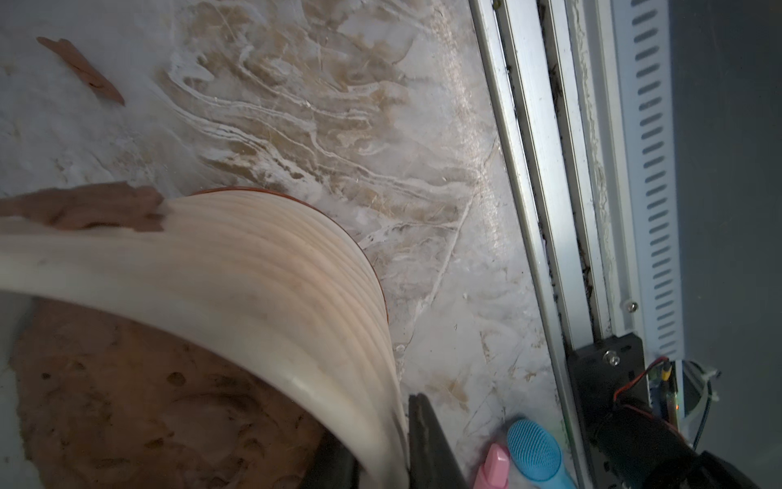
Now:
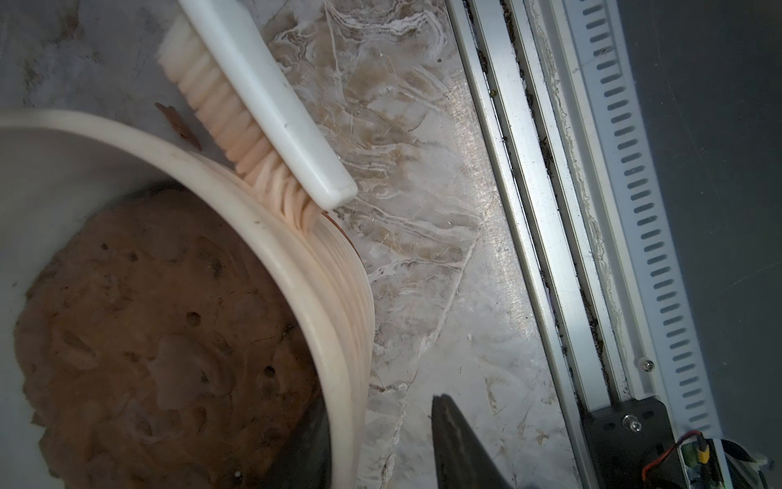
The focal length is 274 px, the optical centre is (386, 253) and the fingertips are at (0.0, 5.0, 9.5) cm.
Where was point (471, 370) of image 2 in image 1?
[466, 326]
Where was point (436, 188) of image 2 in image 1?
[428, 137]
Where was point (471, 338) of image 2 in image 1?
[467, 296]
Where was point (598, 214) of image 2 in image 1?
[605, 158]
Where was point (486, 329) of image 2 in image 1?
[481, 287]
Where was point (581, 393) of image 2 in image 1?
[567, 334]
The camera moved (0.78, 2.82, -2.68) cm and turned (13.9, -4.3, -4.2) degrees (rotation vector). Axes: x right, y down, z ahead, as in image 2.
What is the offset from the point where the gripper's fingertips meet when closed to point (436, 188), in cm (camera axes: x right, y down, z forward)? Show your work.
Match in image 1: (428, 137)
Lens distortion: small, but non-square pixels can throw off triangulation
Depth ≈ 25.0 cm
Right of the camera ≈ 4.6 cm
Down from the camera ≈ -5.6 cm
From the fingertips = (right, down, depth) - fingertips = (4.6, -5.6, 25.0) - (0.0, 5.0, 9.5) = (4.6, -10.6, 15.5) cm
Between the fingers? no
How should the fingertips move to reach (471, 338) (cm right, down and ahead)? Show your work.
Match in image 1: (467, 296)
Lens distortion: small, but non-square pixels can throw off triangulation
Depth ≈ 25.6 cm
Right of the camera ≈ 8.0 cm
Down from the camera ≈ 7.3 cm
From the fingertips = (right, down, depth) - fingertips = (8.0, 7.3, 25.6) - (0.0, 5.0, 9.5) = (8.0, 2.3, 16.1) cm
Between the fingers? no
